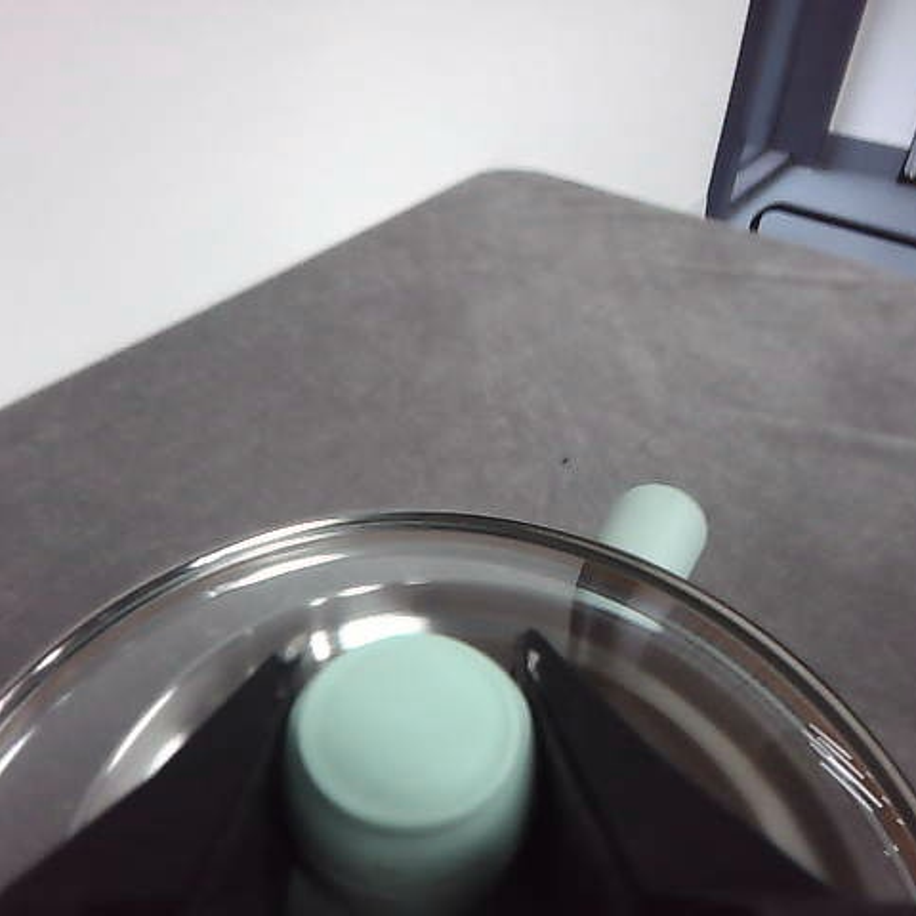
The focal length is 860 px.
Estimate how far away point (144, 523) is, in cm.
44.4
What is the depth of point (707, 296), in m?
0.645
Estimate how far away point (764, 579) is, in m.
0.426
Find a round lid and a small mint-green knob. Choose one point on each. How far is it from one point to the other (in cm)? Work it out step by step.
Round lid: at (710, 691), depth ≈ 15.9 cm
Small mint-green knob: at (409, 762), depth ≈ 9.6 cm
Difference in the image plane ≈ 5.6 cm
Depth difference = 15.9 − 9.6 = 6.3 cm
Straight-line distance = √(difference in the image plane² + depth difference²) = √(5.6² + 6.3²) = 8.4 cm
